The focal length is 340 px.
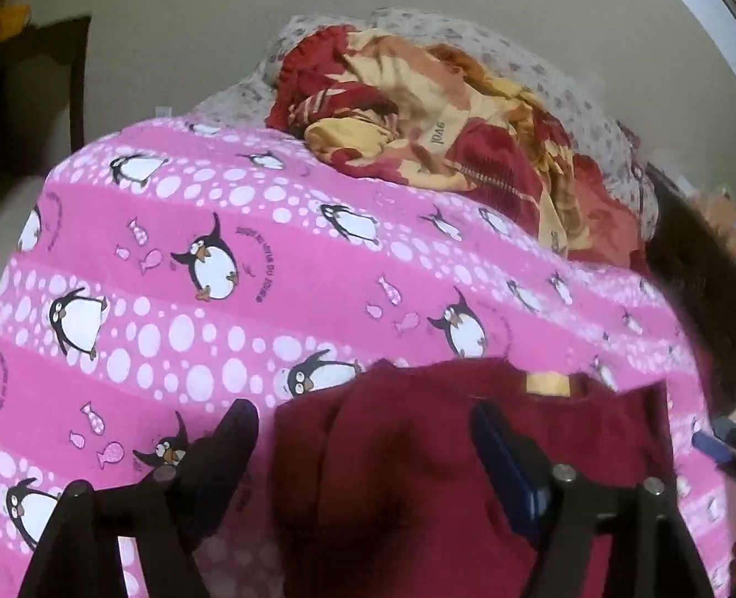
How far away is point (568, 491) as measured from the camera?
6.2 centimetres

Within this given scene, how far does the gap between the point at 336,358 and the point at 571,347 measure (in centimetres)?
22.7

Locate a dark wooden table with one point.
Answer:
(78, 67)

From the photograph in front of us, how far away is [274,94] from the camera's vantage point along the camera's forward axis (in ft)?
2.262

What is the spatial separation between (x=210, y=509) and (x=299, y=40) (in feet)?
2.834

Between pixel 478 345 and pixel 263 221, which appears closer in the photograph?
pixel 263 221

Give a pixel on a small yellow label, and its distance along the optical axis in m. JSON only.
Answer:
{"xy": [550, 384], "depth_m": 0.239}

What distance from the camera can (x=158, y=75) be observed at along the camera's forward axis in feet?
2.923

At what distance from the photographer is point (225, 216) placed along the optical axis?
0.720ft

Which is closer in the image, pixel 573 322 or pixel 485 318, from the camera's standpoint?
pixel 485 318

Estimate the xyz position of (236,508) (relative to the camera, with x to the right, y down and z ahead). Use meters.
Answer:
(-0.077, 0.122, 0.160)

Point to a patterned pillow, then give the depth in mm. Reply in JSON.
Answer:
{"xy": [481, 37], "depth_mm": 636}

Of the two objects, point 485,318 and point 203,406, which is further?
point 485,318

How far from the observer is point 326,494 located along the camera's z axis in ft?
0.494

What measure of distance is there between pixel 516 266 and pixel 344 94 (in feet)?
1.191

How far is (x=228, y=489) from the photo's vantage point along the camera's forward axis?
7.9 cm

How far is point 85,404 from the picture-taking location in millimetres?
152

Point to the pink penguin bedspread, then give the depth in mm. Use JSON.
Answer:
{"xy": [239, 296], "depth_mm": 213}

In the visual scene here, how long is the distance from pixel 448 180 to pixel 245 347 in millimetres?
318

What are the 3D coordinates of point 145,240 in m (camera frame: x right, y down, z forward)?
(-0.160, -0.043, 0.203)

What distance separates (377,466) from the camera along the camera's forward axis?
0.161m

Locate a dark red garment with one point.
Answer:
(415, 494)
